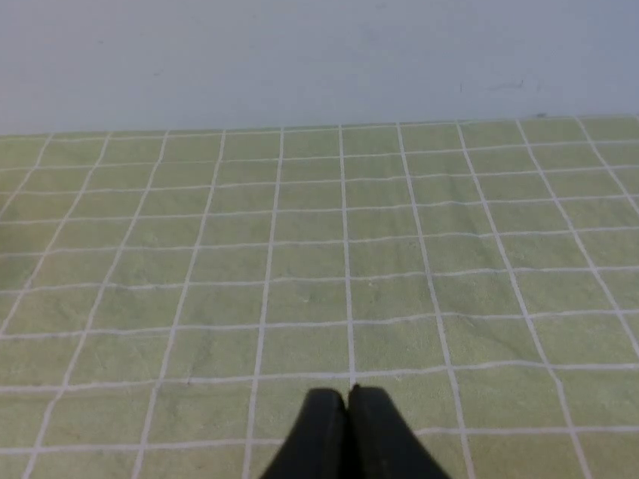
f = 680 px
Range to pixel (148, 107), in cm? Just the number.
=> 56.8
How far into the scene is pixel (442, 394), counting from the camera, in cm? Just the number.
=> 31.4
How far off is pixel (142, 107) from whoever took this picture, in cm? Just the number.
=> 56.8
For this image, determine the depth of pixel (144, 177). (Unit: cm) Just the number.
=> 51.2
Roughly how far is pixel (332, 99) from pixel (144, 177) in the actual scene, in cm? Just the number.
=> 16.3
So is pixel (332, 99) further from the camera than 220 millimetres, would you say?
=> yes
